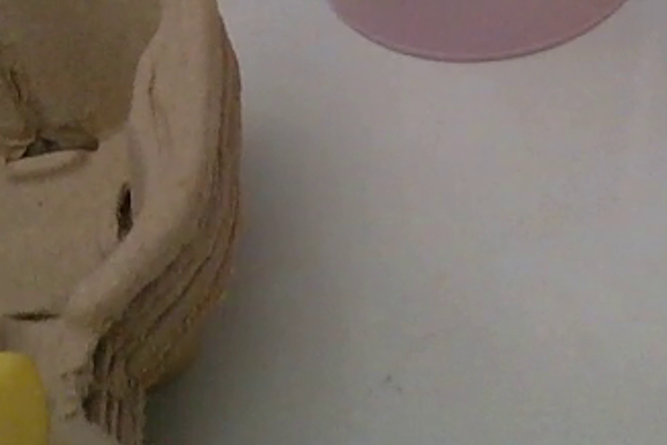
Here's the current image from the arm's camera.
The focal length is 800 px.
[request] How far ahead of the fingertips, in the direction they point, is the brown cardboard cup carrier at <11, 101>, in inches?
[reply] Approx. 3.8 inches
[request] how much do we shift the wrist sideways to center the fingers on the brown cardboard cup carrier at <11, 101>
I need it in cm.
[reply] Left by 9.9 centimeters
